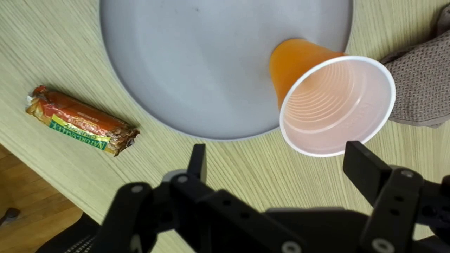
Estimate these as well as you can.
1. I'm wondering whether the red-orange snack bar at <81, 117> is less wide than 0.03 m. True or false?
False.
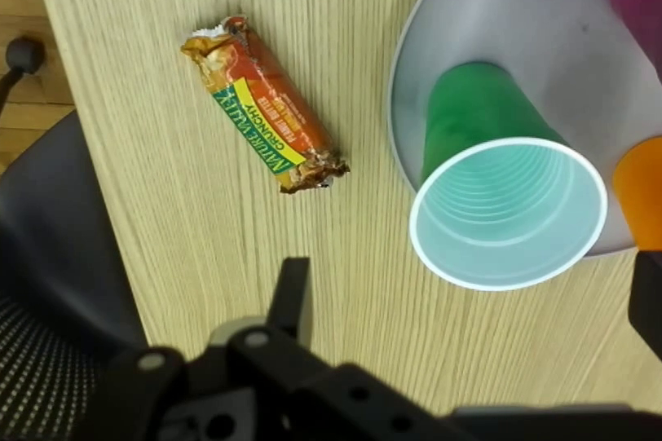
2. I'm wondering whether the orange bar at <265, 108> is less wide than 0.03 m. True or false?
False.
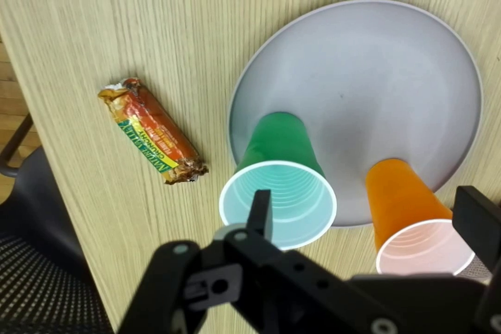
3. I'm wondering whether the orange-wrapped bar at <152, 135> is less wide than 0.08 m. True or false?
True.
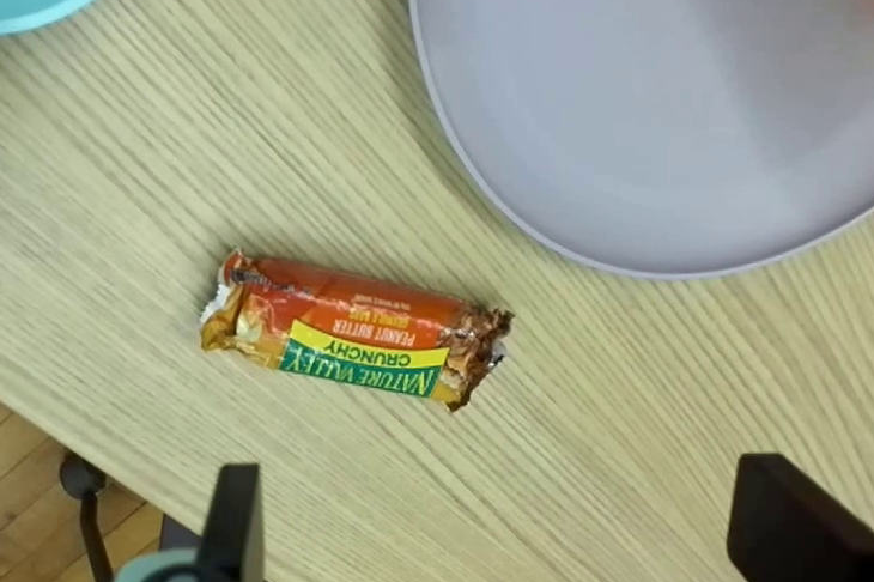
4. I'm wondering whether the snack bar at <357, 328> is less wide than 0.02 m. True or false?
False.
